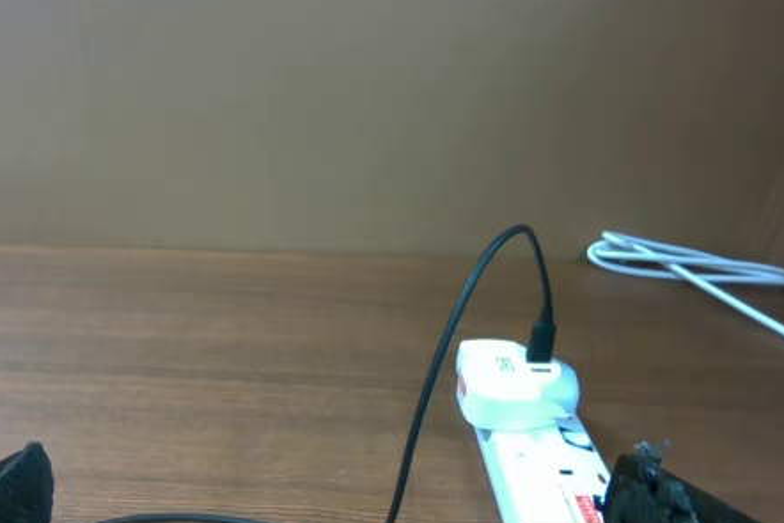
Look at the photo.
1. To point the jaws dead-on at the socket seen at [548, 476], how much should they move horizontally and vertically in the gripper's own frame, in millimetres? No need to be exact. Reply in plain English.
To line the gripper up with the socket seen at [548, 476] in its own frame, it should move 120 mm right and 164 mm down.
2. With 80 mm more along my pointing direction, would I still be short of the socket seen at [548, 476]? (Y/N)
Y.
